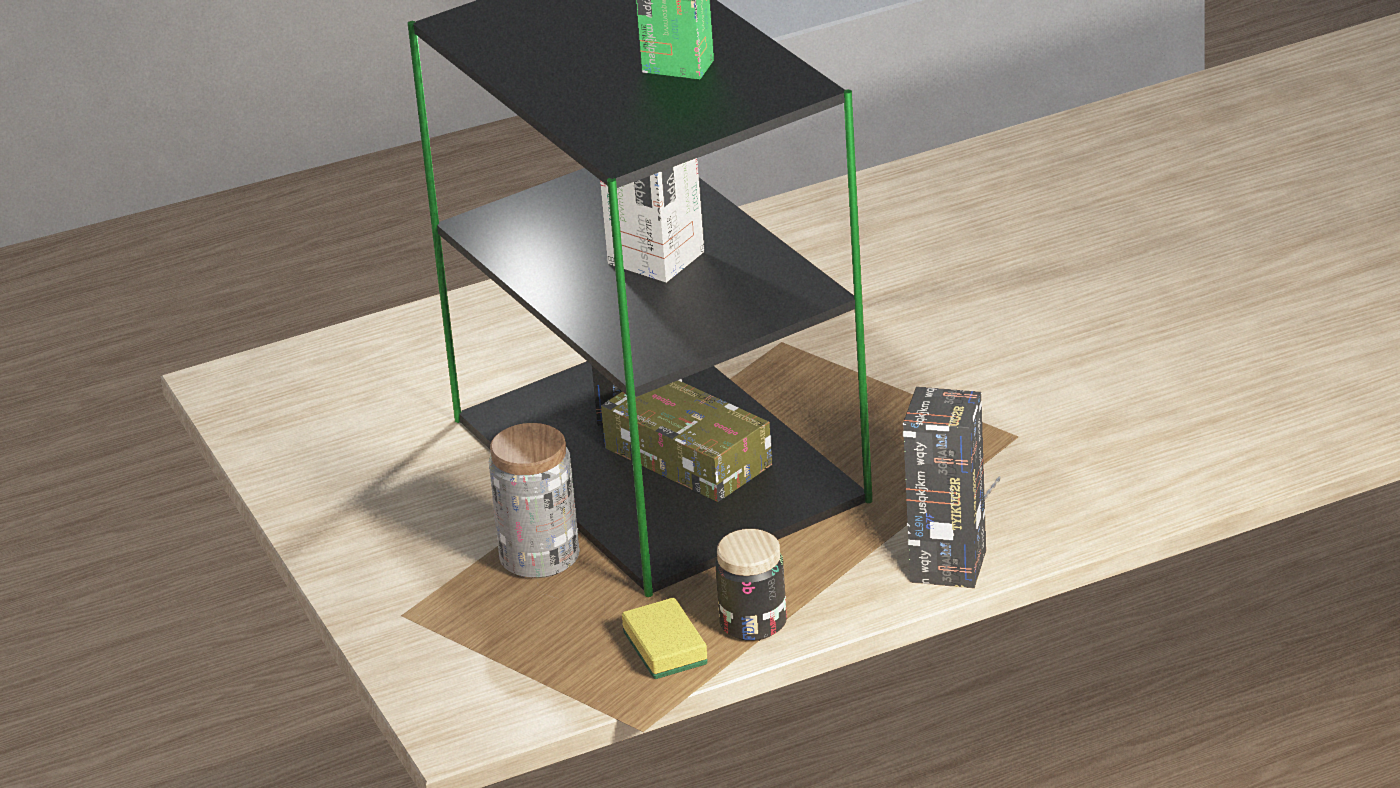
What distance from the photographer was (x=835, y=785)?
5.299 meters

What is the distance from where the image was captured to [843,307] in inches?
165.41

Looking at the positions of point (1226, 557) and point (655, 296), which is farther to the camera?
point (1226, 557)

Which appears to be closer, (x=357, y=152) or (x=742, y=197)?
(x=742, y=197)

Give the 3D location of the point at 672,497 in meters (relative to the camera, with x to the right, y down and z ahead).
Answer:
(-0.029, 0.110, 4.358)

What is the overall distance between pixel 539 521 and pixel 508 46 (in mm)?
489

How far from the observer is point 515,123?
6.779m

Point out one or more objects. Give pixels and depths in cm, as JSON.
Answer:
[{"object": "jar", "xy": [533, 500], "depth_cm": 420.9}]

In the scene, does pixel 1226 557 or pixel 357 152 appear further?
pixel 357 152

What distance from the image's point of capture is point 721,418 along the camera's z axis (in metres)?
4.374

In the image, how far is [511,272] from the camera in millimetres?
4292

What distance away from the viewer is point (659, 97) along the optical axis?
13.405ft

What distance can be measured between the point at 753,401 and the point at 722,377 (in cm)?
6.1

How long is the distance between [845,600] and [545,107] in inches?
23.42

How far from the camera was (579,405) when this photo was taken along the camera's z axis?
4.515 meters

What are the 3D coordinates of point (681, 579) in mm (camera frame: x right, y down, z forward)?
(-19, 192, 4251)

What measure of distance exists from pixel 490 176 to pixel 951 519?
8.501 ft

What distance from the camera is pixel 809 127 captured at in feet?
18.011
